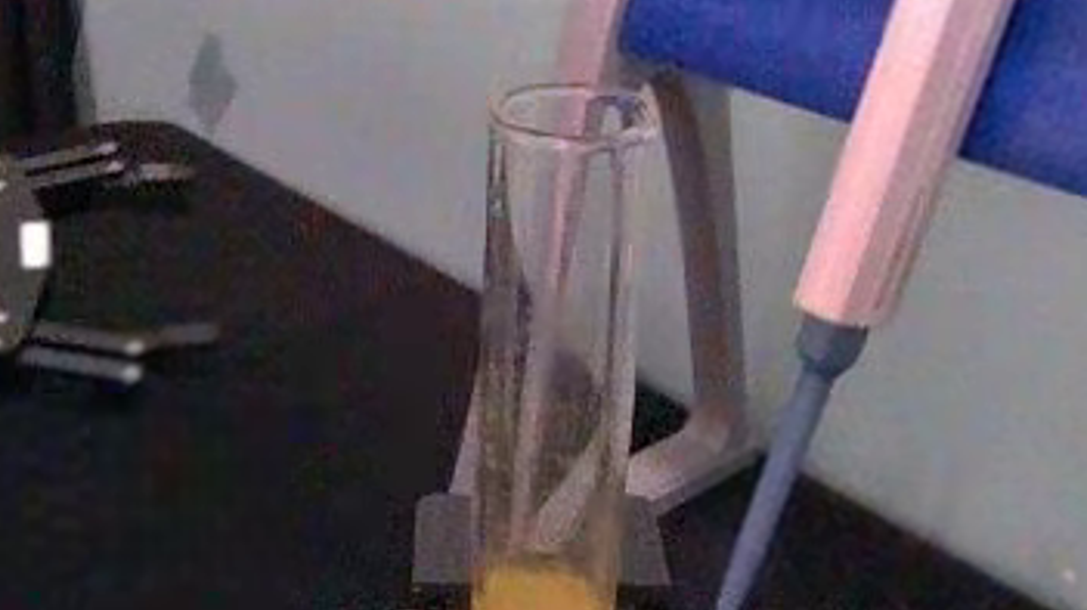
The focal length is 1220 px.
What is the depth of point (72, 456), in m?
0.52
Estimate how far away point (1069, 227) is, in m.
0.42
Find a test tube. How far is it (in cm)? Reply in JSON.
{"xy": [565, 153], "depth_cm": 11.2}
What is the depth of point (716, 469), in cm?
51.6
